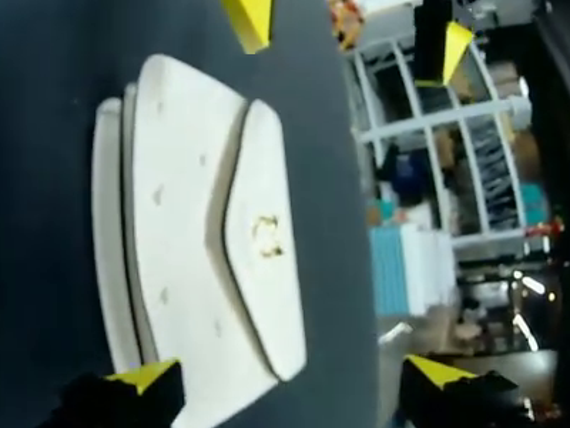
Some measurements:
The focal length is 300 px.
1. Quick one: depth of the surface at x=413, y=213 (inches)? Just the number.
99.5
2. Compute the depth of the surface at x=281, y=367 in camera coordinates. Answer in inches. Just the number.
7.0
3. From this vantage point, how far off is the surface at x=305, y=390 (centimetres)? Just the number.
28.7
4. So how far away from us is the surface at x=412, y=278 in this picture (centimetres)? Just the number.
155.0
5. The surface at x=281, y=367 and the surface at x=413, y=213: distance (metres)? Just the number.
2.617
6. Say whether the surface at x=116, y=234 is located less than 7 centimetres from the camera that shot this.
no
